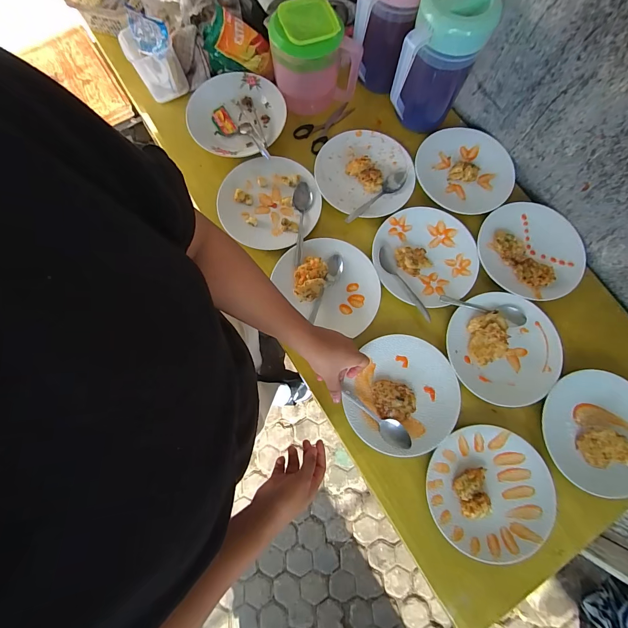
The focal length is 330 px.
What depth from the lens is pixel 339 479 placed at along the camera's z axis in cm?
133.6

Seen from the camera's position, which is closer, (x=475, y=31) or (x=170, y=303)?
(x=170, y=303)

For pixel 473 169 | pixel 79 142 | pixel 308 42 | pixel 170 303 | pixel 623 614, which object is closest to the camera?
pixel 79 142

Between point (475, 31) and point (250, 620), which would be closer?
point (475, 31)

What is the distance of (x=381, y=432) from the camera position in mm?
569

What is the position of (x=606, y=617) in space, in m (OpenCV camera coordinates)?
(1.084, 1.123, 1.218)

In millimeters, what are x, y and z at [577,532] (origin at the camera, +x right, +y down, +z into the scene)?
(445, 369, 555)

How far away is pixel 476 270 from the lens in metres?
0.643

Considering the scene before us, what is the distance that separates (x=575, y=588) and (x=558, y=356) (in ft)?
4.195

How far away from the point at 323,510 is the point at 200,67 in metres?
1.472

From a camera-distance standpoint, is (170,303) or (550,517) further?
(550,517)

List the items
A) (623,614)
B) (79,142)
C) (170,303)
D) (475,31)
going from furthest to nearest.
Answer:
1. (623,614)
2. (475,31)
3. (170,303)
4. (79,142)

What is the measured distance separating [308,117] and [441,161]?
30.2 centimetres

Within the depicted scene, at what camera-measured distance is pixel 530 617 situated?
4.130ft

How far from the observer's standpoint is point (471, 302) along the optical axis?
621 millimetres

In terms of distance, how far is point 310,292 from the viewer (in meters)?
0.604

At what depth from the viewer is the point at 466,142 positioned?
0.709 metres

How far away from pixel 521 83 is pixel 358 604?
1.700 m

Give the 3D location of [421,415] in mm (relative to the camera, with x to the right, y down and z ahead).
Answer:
(192, 181, 590)

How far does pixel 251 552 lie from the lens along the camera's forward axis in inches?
15.98

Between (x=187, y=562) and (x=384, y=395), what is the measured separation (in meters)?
0.411

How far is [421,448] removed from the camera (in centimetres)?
56.8

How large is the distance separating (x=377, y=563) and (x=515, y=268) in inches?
49.46
